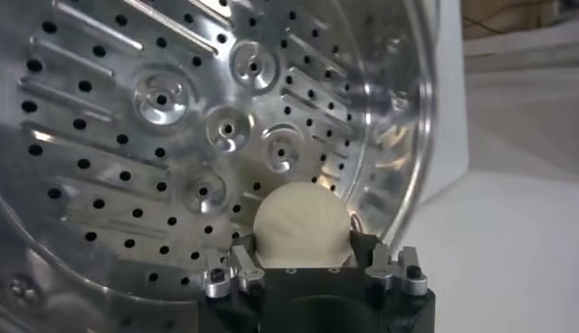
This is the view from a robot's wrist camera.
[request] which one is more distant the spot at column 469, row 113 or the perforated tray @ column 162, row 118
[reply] The spot at column 469, row 113.
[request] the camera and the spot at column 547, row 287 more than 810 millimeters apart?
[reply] No.
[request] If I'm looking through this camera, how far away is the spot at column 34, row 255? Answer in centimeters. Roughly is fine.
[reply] 17 centimeters.
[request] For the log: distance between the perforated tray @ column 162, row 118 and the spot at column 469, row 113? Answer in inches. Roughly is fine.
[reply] 41 inches.
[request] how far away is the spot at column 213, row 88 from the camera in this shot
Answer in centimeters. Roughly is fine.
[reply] 22 centimeters.
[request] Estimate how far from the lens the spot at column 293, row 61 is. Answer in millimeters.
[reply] 246 millimeters.
